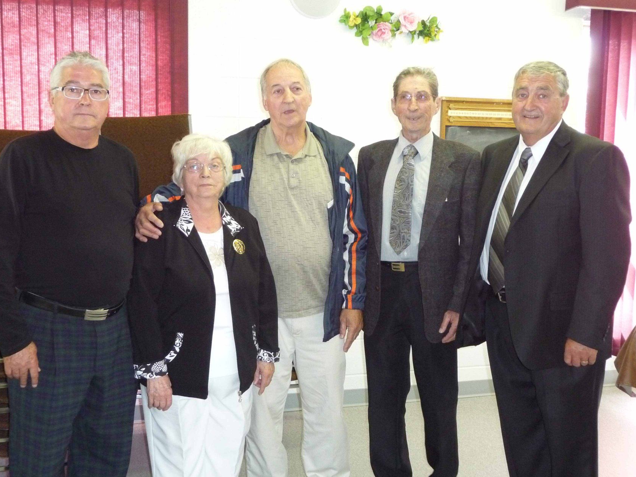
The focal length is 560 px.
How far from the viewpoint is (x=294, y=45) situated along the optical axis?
3.34 meters

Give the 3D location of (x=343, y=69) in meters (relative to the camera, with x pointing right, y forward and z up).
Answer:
(0.16, 3.43, 1.04)

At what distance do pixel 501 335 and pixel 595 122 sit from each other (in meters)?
2.33

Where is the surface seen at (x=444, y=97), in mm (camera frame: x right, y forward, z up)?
(808, 3555, 904)

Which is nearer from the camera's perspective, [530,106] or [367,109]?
[530,106]

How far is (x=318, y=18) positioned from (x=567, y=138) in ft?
6.41

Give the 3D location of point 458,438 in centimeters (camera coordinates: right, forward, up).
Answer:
(79, 310, -112)

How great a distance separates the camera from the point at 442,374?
2176mm

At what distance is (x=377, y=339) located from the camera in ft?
7.29

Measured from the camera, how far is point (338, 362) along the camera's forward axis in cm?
218

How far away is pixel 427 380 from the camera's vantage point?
7.21ft

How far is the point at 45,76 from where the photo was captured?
3.01 meters

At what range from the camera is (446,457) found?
221cm

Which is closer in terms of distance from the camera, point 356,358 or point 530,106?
point 530,106

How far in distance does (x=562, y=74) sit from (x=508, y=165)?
35 cm

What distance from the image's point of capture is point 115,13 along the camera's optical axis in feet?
10.0

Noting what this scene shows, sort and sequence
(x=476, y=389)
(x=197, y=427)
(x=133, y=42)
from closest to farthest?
(x=197, y=427)
(x=133, y=42)
(x=476, y=389)

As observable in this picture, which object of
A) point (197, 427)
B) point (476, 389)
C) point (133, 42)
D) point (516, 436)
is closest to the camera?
point (197, 427)

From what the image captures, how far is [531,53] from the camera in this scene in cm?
367

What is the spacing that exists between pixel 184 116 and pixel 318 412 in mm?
1564

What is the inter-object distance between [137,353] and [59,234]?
43 cm

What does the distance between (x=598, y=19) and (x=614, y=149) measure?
2305mm

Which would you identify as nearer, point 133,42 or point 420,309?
point 420,309
